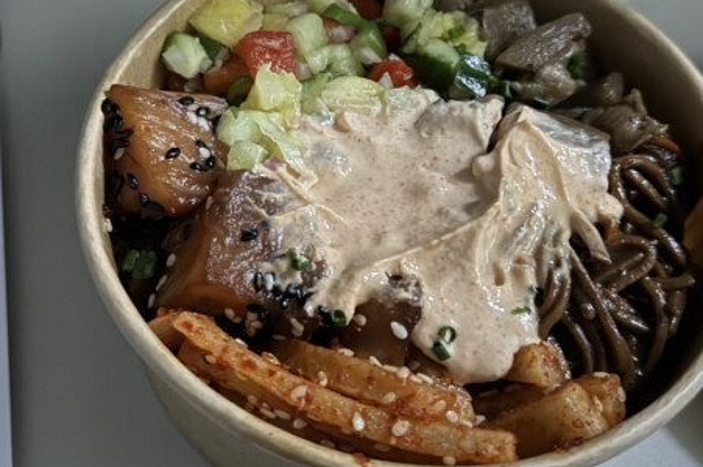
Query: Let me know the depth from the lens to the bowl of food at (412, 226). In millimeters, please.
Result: Around 358 mm.
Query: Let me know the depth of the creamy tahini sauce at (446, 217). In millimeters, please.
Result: Around 358 mm.
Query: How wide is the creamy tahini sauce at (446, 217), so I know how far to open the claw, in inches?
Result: Just about 3.0 in.
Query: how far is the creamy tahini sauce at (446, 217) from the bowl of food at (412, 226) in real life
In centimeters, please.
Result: I get 0.8 cm.
